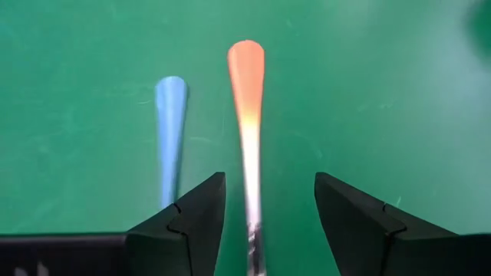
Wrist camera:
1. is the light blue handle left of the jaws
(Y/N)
Y
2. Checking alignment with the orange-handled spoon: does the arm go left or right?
left
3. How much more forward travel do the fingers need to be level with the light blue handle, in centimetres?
4.9 cm
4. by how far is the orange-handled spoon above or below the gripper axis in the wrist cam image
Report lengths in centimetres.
5.4 cm up
